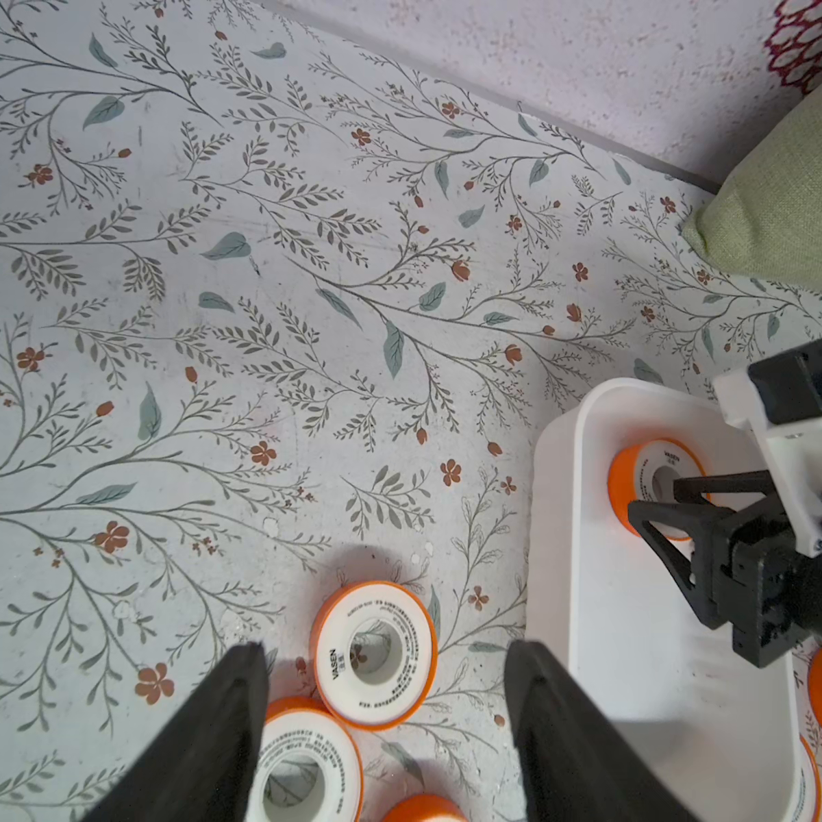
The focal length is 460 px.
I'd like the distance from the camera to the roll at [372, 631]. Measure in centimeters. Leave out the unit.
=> 26.8
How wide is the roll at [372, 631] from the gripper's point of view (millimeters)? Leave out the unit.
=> 72
